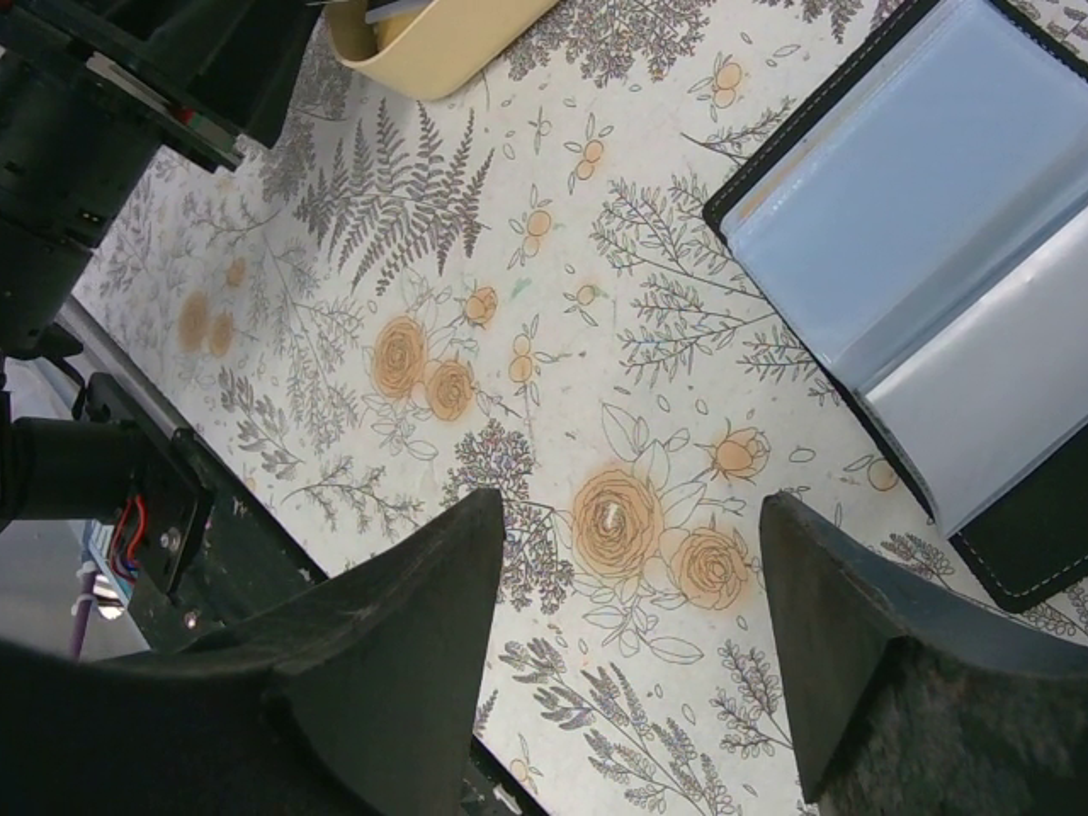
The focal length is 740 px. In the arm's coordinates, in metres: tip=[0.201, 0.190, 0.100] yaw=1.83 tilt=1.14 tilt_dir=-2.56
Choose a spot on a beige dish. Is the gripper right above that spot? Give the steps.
Beige dish: at (424, 51)
Spot straight below the gripper: (809, 514)
Error right in the picture ≈ -0.147 m
Error up in the picture ≈ 0.197 m
Picture right, in the arm's axes = (cos(yaw), sin(yaw)) = (cos(1.83), sin(1.83)) = (-0.256, 0.967)
Picture up, in the arm's axes = (-sin(yaw), cos(yaw)) = (-0.967, -0.256)
Move = error right * picture right + error up * picture up = -0.147 * (-0.256, 0.967) + 0.197 * (-0.967, -0.256) = (-0.153, -0.193) m
Target = tip + move = (0.201, 0.190) + (-0.153, -0.193) = (0.048, -0.003) m
Length of the move = sqrt((-0.153)^2 + (-0.193)^2) = 0.246 m
Lined up (within 0.02 m)? 0.246 >= 0.02, so no
